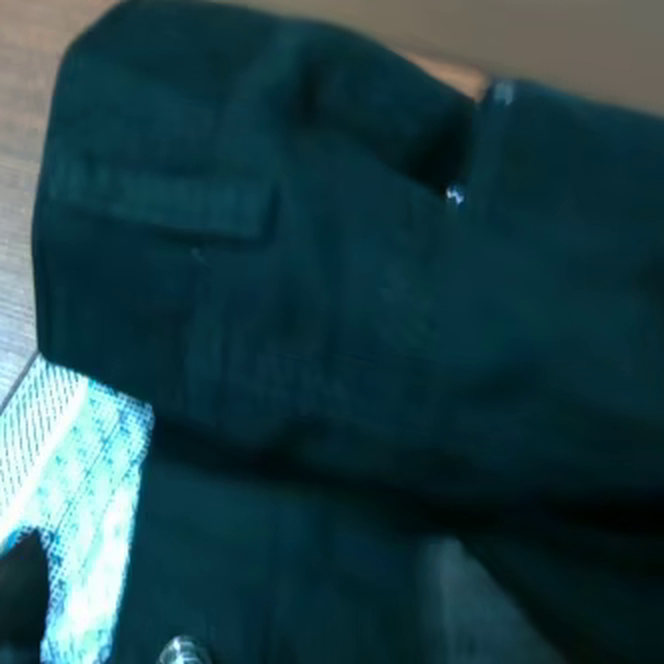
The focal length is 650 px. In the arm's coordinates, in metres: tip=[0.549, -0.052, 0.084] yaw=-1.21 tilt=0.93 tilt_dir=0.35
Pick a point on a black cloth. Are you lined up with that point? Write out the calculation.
Black cloth: at (553, 369)
Spot straight below the gripper: (241, 600)
Error right in the picture ≈ 0.078 m
Error up in the picture ≈ 0.053 m
Picture right, in the arm's axes = (cos(yaw), sin(yaw)) = (cos(-1.21), sin(-1.21)) = (0.353, -0.936)
Picture up, in the arm's axes = (-sin(yaw), cos(yaw)) = (0.936, 0.353)
Move = error right · picture right + error up · picture up = 0.078 · (0.353, -0.936) + 0.053 · (0.936, 0.353) = (0.077, -0.054) m
New position = tip + move = (0.549, -0.052) + (0.077, -0.054) = (0.626, -0.106) m
Distance to move = √(0.077² + (-0.054)²) = 0.094 m
Lined up (within 0.02 m)? 0.094 ≥ 0.02, so no
